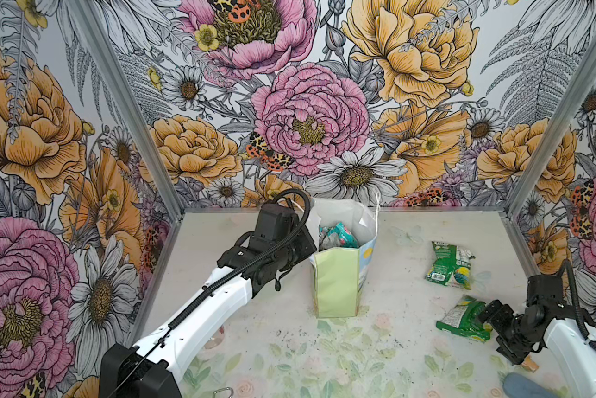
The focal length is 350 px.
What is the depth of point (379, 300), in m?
1.008
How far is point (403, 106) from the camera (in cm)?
98.8
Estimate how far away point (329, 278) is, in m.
0.835
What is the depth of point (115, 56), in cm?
87.2
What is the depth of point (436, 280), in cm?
102.8
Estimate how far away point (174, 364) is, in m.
0.439
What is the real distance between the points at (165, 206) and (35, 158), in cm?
54.2
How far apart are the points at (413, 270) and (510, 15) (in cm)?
68.8
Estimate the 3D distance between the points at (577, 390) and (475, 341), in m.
0.419
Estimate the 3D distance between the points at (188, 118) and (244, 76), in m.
0.217
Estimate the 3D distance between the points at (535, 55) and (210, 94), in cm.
84.5
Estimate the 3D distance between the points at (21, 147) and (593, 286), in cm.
129.8
